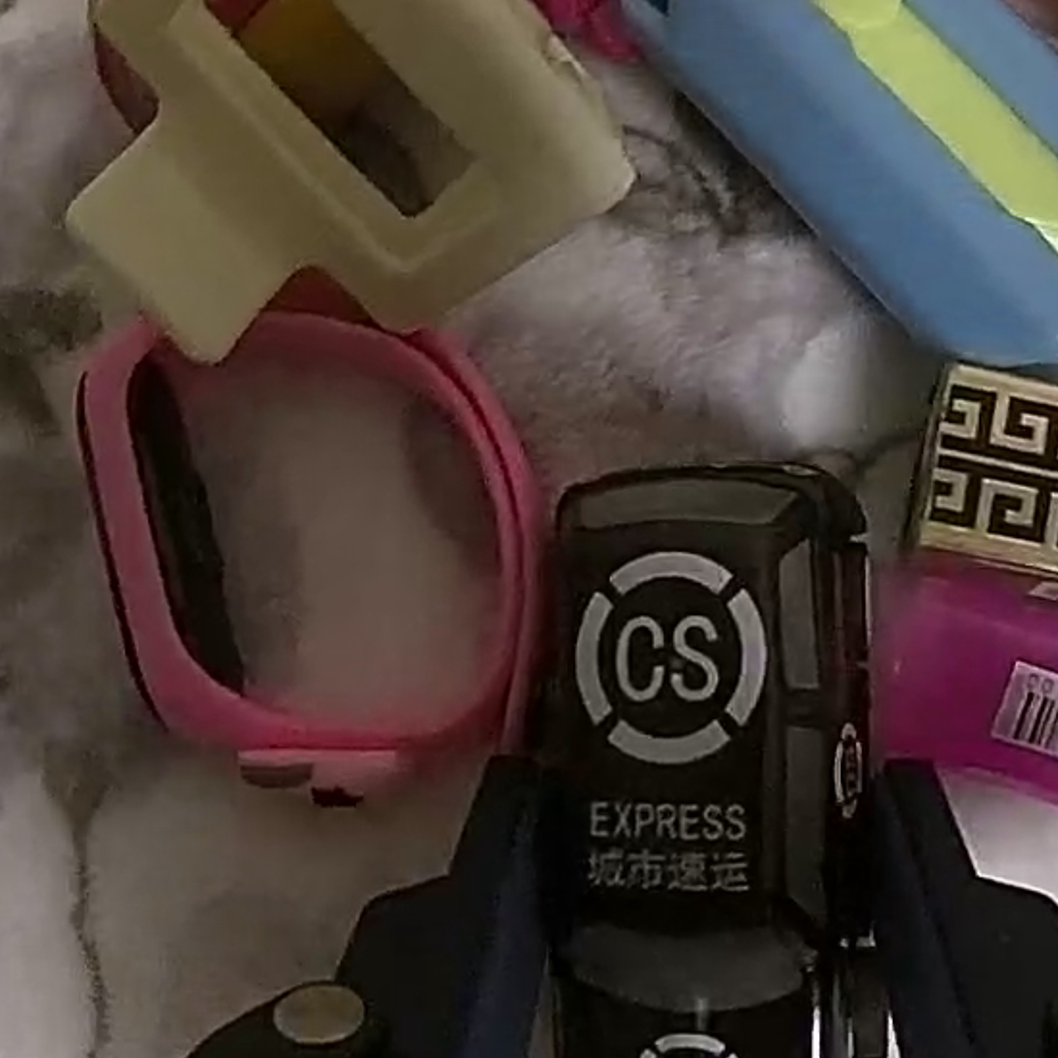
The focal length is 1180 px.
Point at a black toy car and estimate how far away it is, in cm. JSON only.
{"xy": [706, 683], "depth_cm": 10.1}
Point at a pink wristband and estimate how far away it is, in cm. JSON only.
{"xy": [162, 562], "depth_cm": 11.7}
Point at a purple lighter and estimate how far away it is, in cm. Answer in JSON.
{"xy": [1007, 683], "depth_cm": 11.5}
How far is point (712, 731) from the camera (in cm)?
10.0
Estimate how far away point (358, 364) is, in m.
0.132
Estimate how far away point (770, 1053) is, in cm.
10.1
